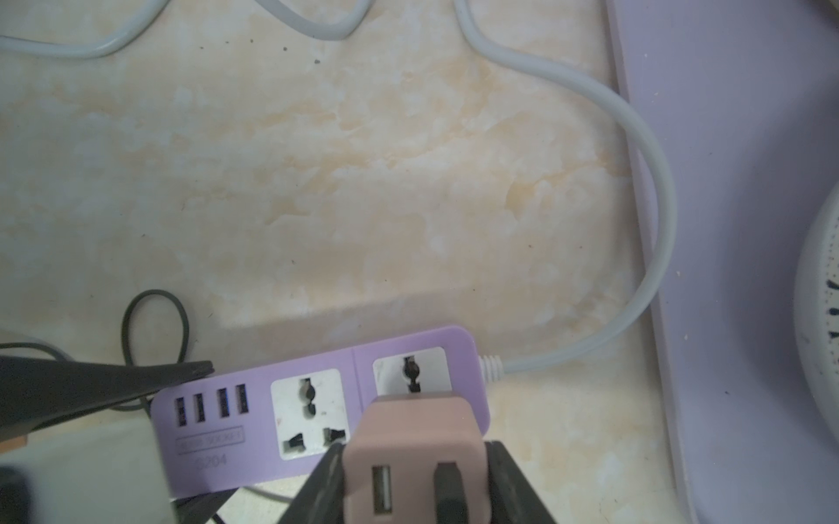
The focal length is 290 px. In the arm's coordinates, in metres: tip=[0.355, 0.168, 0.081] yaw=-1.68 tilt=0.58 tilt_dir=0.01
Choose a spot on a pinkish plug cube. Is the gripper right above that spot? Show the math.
Pinkish plug cube: at (416, 436)
Going straight down, the gripper lands at: (417, 437)
Gap right in the picture ≈ 0.001 m
Gap up in the picture ≈ 0.008 m
Picture right, in the arm's axes = (cos(yaw), sin(yaw)) = (cos(-1.68), sin(-1.68)) = (-0.109, -0.994)
Picture up, in the arm's axes = (-sin(yaw), cos(yaw)) = (0.994, -0.109)
Move = gap right * picture right + gap up * picture up = 0.001 * (-0.109, -0.994) + 0.008 * (0.994, -0.109) = (0.008, -0.002) m
Goal = tip + move = (0.355, 0.168) + (0.008, -0.002) = (0.363, 0.166) m
Distance to move = sqrt(0.008^2 + (-0.002)^2) = 0.008 m
Lined up (within 0.02 m)? 0.008 < 0.02, so yes
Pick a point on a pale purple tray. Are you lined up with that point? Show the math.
Pale purple tray: at (726, 182)
Going straight down, the gripper lands at: (417, 437)
Gap right in the picture ≈ 0.159 m
Gap up in the picture ≈ 0.102 m
Picture right, in the arm's axes = (cos(yaw), sin(yaw)) = (cos(-1.68), sin(-1.68)) = (-0.109, -0.994)
Picture up, in the arm's axes = (-sin(yaw), cos(yaw)) = (0.994, -0.109)
Move = gap right * picture right + gap up * picture up = 0.159 * (-0.109, -0.994) + 0.102 * (0.994, -0.109) = (0.084, -0.169) m
Goal = tip + move = (0.355, 0.168) + (0.084, -0.169) = (0.439, -0.001) m
Distance to move = sqrt(0.084^2 + (-0.169)^2) = 0.189 m
Lined up (within 0.02 m)? 0.189 >= 0.02, so no
